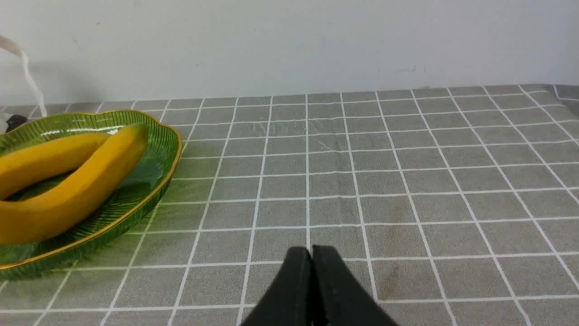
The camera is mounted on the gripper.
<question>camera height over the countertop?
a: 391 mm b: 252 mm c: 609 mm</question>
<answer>b</answer>
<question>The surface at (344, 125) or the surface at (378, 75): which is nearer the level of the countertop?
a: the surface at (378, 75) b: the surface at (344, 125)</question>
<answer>b</answer>
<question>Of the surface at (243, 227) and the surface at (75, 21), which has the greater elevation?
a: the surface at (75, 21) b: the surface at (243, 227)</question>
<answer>a</answer>
